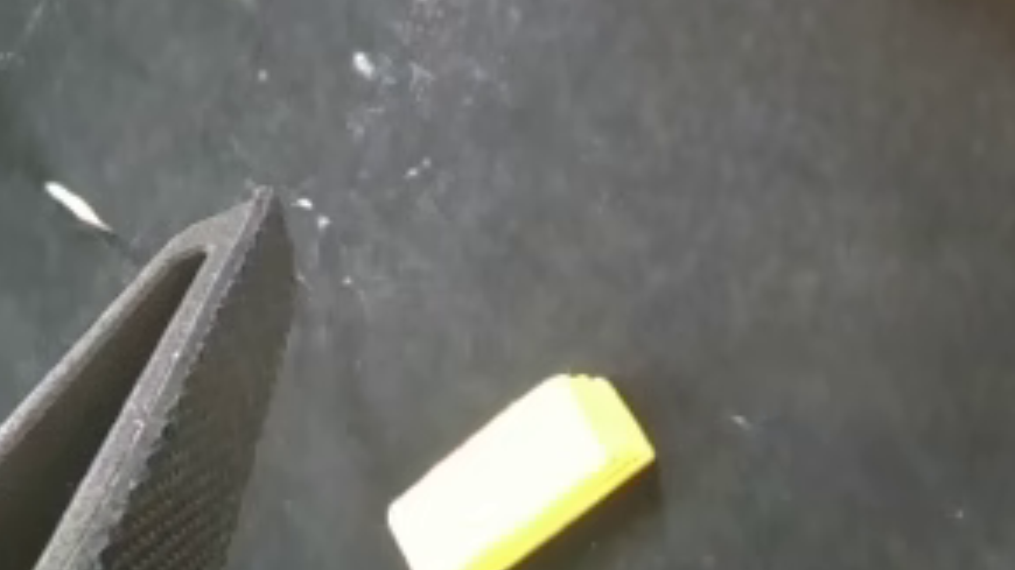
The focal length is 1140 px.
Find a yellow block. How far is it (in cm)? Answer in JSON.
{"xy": [561, 449], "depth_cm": 29.4}
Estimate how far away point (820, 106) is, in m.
0.31
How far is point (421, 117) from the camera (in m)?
0.36
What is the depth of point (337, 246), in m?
0.37
